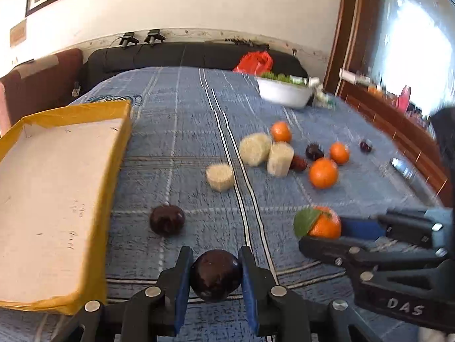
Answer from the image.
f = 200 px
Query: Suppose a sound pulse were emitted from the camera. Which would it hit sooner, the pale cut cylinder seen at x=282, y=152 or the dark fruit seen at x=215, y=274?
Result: The dark fruit.
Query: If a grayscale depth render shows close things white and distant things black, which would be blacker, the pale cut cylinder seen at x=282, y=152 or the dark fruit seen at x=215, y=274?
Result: The pale cut cylinder.
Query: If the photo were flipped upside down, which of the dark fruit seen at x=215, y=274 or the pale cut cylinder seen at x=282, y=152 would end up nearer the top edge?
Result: The dark fruit.
